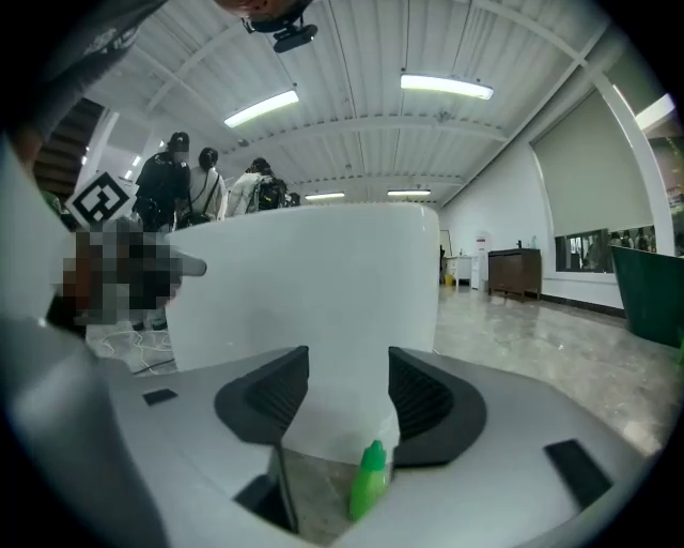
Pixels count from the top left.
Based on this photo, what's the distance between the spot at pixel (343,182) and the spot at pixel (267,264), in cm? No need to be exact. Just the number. 469
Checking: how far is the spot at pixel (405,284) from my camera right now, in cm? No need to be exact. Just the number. 24
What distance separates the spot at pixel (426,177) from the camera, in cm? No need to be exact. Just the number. 368
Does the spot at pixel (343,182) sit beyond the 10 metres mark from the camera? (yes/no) No.
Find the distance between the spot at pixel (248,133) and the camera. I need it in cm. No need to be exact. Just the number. 222
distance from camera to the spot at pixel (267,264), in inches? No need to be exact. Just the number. 12
